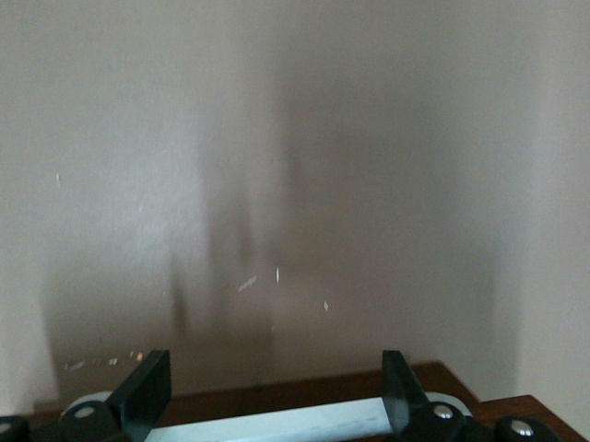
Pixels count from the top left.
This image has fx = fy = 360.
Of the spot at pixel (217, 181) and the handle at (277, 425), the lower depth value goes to the handle at (277, 425).
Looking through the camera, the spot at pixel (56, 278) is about 25 centimetres away.
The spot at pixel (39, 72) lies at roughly 23 centimetres from the camera.
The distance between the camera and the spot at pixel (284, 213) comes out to 27 centimetres.
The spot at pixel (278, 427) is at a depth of 15 centimetres.
